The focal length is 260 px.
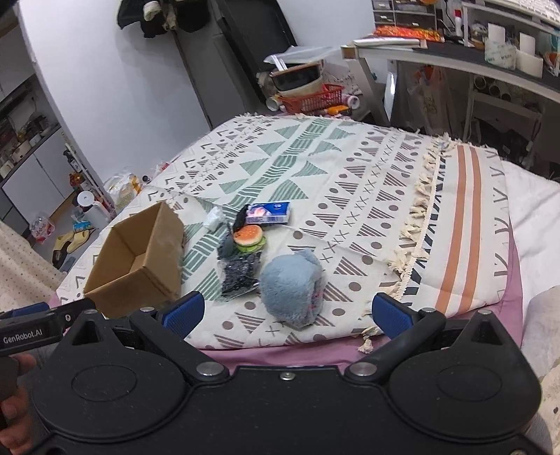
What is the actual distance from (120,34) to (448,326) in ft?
6.205

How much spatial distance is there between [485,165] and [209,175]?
68.7 cm

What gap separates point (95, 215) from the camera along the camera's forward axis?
137.4 cm

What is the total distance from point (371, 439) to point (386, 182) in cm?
50.5

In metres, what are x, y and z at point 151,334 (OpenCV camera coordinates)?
(-0.042, 0.032, 0.068)

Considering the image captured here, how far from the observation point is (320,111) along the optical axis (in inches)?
30.57

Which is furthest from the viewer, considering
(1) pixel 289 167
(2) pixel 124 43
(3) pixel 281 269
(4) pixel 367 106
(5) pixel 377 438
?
(2) pixel 124 43

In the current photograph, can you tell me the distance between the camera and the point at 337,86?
31.32 inches

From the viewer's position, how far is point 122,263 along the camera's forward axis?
480 mm

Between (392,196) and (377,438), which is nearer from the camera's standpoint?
(377,438)

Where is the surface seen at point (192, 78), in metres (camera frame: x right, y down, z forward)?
(-0.690, -1.101, 1.579)

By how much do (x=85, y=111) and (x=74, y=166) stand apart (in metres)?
0.492

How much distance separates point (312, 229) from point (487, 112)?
3.073ft

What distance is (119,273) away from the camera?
17.94 inches

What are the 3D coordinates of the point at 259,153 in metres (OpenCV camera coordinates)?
(-0.074, -0.206, 0.678)

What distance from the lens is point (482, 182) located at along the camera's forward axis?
1.311 feet

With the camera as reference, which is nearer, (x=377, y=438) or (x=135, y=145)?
(x=377, y=438)

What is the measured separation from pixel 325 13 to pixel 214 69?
0.881 metres

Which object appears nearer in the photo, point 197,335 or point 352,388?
point 352,388

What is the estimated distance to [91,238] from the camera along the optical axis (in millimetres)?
1454

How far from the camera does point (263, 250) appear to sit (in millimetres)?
440

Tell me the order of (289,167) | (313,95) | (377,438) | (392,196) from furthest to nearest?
1. (313,95)
2. (289,167)
3. (392,196)
4. (377,438)

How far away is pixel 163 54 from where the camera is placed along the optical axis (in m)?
1.323
